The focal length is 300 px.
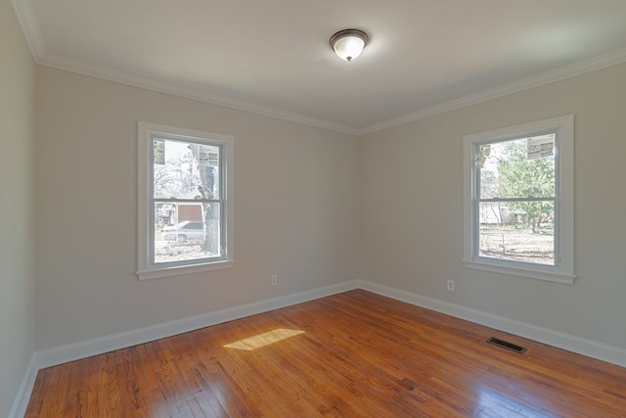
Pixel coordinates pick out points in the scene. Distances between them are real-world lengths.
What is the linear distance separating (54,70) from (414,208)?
4.17 m

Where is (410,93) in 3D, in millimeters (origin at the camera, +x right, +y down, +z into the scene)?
(1117, -1325, 3387)

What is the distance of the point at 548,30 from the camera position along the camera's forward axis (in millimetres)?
2201

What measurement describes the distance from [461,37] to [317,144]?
8.03 ft

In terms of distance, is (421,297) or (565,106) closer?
(565,106)

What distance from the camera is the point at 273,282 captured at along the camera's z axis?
13.0ft

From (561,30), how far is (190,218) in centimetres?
372

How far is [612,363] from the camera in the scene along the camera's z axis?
2539 millimetres

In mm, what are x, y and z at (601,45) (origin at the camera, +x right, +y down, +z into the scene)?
(2350, -1332, 2406)

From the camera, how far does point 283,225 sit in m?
4.06

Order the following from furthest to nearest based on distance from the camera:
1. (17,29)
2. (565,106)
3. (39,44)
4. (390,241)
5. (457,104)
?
(390,241) > (457,104) > (565,106) > (39,44) > (17,29)

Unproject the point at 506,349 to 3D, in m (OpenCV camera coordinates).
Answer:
(1.84, 1.34, 2.80)

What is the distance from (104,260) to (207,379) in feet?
4.90

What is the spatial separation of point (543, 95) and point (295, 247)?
3300mm

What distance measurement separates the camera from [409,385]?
7.39 feet

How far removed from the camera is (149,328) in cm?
301

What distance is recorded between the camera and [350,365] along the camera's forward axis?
253 centimetres

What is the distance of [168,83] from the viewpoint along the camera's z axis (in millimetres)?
3074

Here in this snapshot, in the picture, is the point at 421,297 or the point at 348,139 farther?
the point at 348,139

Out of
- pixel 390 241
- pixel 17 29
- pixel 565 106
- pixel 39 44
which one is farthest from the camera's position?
pixel 390 241

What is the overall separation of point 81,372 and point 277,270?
7.14 ft

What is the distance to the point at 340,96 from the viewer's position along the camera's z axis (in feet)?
11.4
